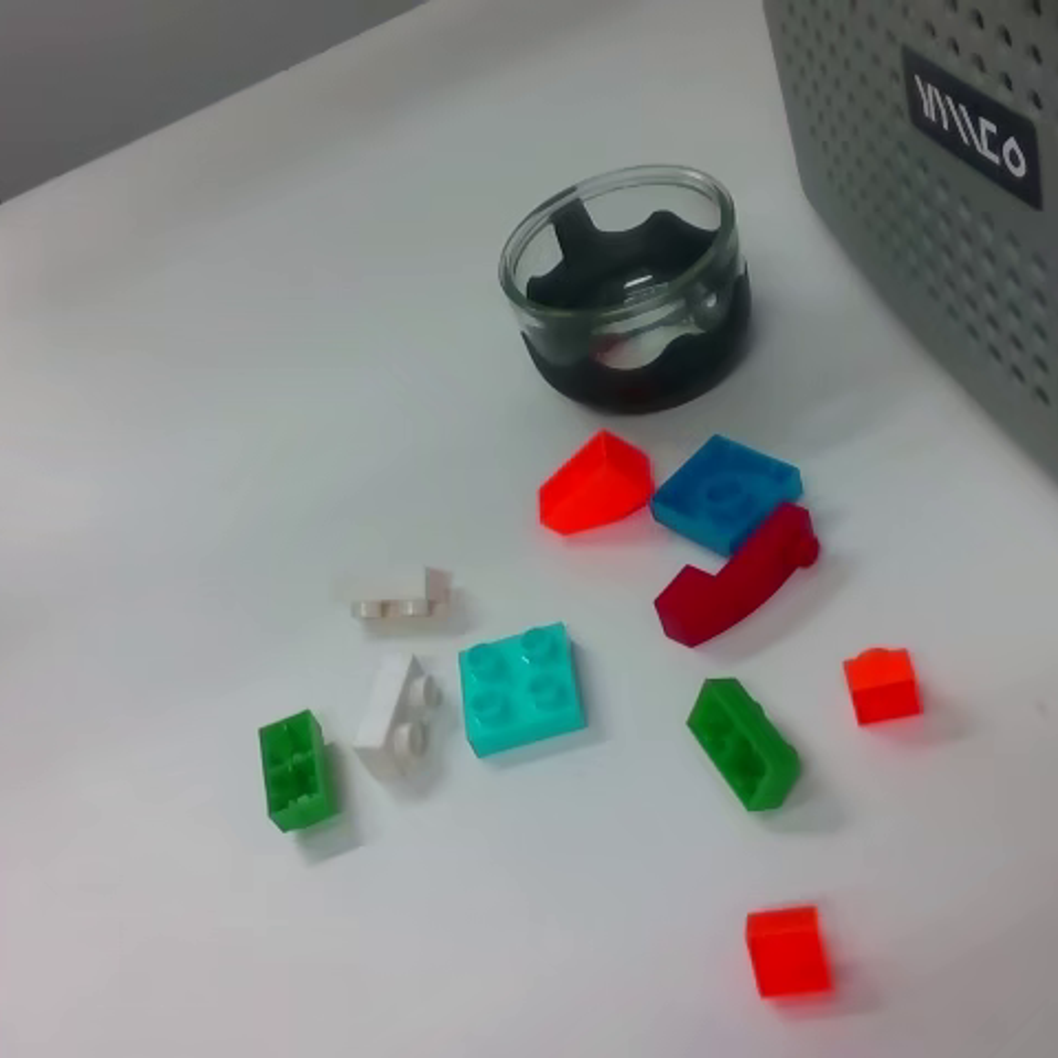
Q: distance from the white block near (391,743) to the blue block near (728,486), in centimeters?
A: 12.3 centimeters
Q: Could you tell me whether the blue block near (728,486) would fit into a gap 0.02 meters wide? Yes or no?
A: no
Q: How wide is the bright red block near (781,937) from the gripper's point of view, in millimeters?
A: 15 millimeters
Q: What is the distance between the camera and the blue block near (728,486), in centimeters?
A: 39.0 centimeters
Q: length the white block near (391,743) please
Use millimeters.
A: 35 millimeters
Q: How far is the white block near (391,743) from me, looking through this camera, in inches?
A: 14.3 inches
